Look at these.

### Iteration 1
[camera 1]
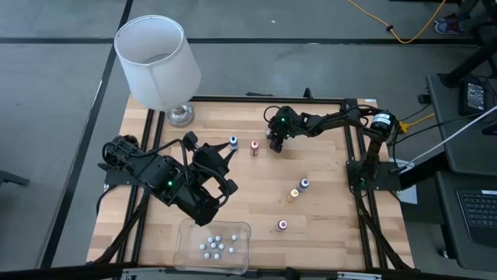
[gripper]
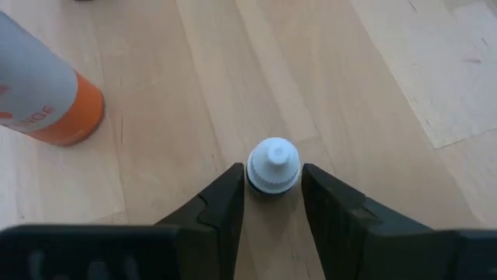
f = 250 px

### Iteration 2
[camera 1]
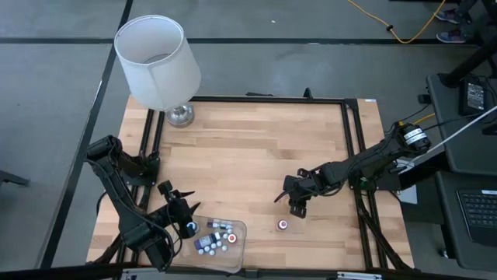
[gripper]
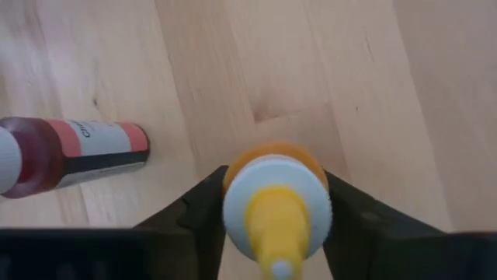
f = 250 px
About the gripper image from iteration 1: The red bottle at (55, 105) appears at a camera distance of 101 mm.
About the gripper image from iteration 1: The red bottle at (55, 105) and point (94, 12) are 79 mm apart.
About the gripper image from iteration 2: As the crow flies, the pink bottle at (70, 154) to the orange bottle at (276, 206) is 106 mm.
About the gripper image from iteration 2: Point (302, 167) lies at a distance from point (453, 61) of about 130 mm.
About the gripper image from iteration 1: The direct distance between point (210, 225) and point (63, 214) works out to 92 mm.
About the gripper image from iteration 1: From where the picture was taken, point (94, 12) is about 149 mm away.
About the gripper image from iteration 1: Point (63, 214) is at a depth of 112 mm.
